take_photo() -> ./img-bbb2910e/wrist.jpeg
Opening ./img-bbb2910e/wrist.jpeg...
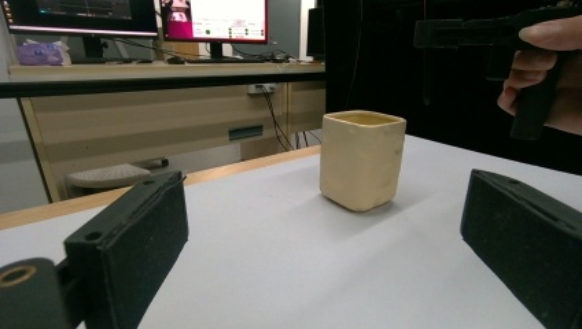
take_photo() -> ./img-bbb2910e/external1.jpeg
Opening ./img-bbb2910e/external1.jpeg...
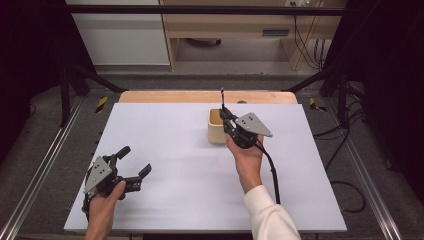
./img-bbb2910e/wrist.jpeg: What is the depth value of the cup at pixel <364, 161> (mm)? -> In camera coordinates, the cup at pixel <364, 161> has a depth of 333 millimetres.
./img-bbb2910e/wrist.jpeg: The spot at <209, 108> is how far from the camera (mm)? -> The spot at <209, 108> lies at roughly 1484 millimetres from the camera.
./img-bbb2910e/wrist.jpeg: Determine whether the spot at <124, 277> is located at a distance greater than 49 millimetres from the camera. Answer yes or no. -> Yes.
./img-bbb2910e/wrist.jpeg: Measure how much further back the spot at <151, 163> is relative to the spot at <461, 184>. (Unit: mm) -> The range offset of the spot at <151, 163> beyond the spot at <461, 184> is 1683 millimetres.
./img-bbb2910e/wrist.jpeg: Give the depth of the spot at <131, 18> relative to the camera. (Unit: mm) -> Along the camera's viewing axis, the spot at <131, 18> is 1489 millimetres out.
